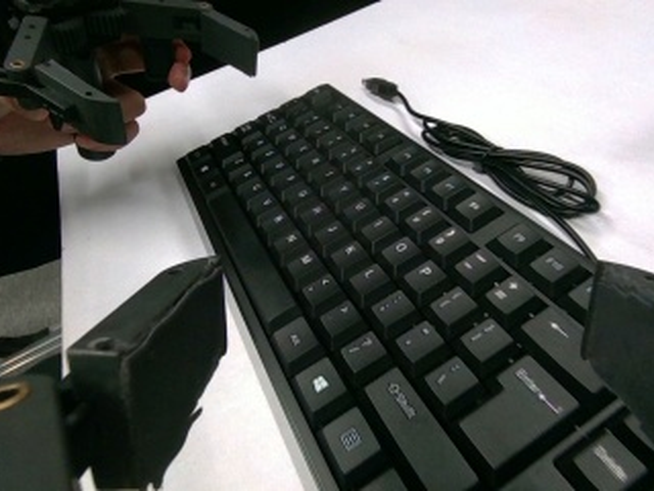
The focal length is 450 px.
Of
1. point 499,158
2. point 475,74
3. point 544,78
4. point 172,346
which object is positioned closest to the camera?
point 172,346

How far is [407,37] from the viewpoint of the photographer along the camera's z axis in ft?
1.355

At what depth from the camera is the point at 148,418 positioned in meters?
0.065

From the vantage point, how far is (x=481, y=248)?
0.595 feet

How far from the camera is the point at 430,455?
13.4 cm

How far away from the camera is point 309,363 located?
174 millimetres

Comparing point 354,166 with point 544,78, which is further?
point 544,78

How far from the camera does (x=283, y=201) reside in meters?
0.253

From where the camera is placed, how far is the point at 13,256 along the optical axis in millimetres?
1280

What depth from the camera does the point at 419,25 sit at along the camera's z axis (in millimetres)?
427

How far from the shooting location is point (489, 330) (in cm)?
15.4

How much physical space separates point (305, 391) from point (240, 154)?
188mm

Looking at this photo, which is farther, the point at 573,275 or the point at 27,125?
the point at 27,125

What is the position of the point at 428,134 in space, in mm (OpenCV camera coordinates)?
(66, -72, 283)

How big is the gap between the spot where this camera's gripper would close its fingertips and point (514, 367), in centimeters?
6.4

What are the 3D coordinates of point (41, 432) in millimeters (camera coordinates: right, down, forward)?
(-32, 21, 52)

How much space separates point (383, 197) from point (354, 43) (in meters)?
0.272

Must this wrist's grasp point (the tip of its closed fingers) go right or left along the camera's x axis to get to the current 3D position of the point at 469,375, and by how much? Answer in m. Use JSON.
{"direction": "right", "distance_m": 0.031}

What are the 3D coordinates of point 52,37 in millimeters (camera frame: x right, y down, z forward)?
(-142, -108, 240)

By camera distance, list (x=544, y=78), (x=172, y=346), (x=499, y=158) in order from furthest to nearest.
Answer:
(x=544, y=78)
(x=499, y=158)
(x=172, y=346)

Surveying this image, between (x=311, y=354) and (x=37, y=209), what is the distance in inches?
50.50

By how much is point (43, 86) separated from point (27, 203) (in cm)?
116.5

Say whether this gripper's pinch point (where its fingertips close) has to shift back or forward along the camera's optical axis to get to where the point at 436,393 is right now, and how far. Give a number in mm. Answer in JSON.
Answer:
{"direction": "forward", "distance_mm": 34}

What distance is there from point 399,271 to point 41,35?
0.210 meters

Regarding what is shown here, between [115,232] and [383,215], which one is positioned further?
[115,232]

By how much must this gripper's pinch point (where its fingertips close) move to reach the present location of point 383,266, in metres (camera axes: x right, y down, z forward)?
(0.008, 0.003, 0.086)

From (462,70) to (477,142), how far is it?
0.114 meters
